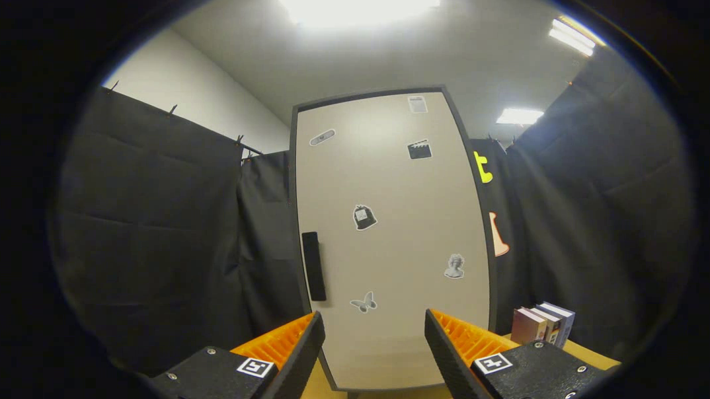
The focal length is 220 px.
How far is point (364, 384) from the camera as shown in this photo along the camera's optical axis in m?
0.29

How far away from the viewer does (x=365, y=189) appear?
395 mm

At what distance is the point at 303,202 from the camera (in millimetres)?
415

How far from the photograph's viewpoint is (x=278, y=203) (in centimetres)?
128.5

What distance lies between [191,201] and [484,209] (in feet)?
4.09

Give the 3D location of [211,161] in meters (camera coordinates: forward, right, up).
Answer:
(1.112, -0.894, 0.296)

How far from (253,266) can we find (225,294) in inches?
10.34

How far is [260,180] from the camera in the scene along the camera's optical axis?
131.7 cm

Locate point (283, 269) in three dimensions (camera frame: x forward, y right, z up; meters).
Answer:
(1.122, -0.416, -0.444)

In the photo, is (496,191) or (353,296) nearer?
(353,296)

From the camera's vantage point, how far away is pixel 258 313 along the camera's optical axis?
0.98 meters

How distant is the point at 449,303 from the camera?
0.31 meters

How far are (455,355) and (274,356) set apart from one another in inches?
3.68

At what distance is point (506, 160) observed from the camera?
125.1 centimetres

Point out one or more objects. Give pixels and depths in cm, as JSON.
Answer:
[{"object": "tall pale grey cabinet door", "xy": [397, 240], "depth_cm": 36.1}]

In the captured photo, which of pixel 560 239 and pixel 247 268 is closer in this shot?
pixel 560 239

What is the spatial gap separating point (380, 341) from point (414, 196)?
0.32 metres

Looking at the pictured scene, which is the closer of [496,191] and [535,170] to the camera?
[535,170]
